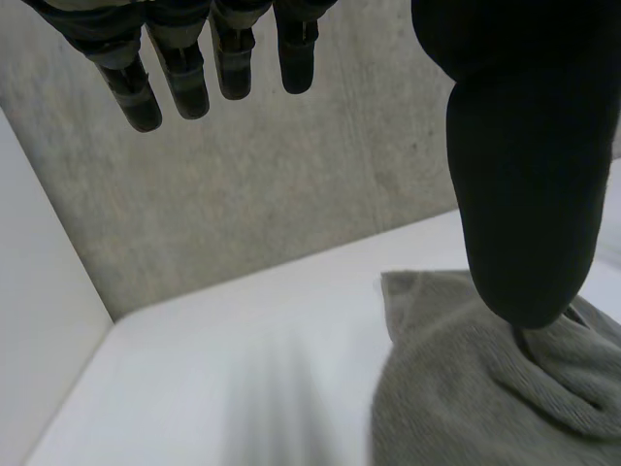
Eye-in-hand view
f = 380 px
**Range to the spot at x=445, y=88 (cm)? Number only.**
70.4

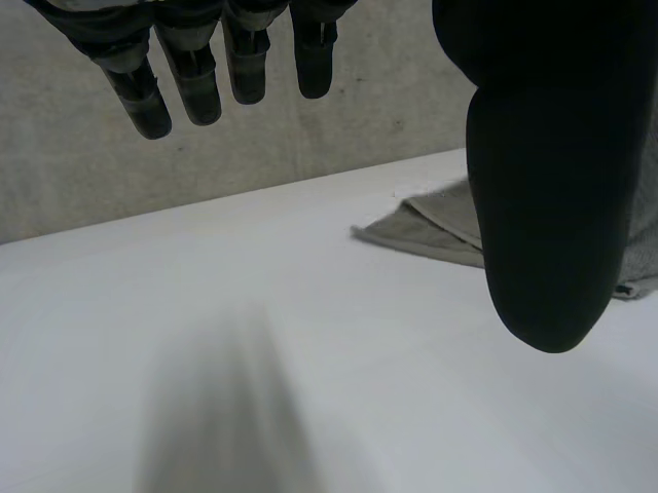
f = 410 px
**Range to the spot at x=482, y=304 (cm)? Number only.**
37.3

